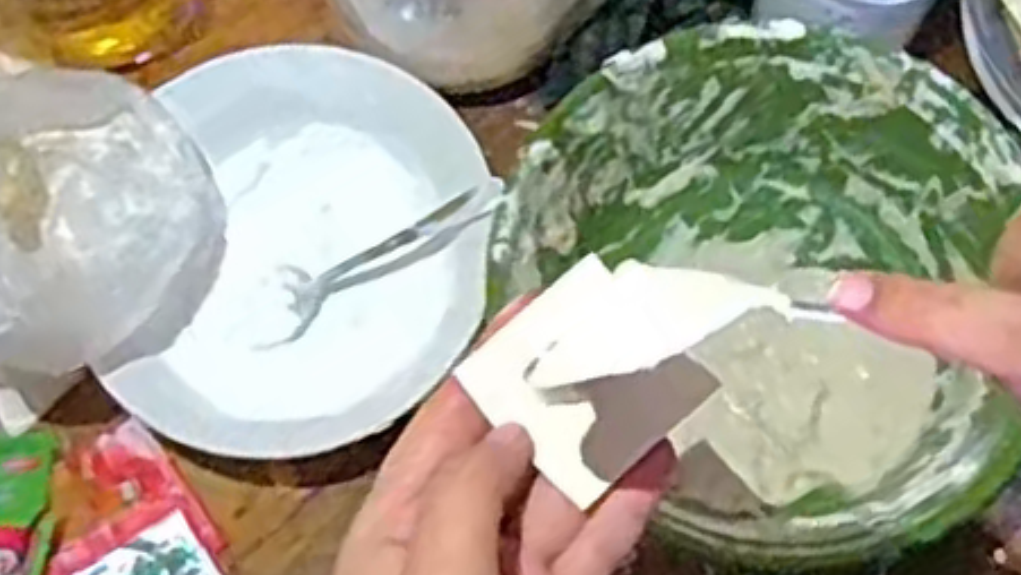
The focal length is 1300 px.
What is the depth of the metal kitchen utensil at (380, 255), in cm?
60.4
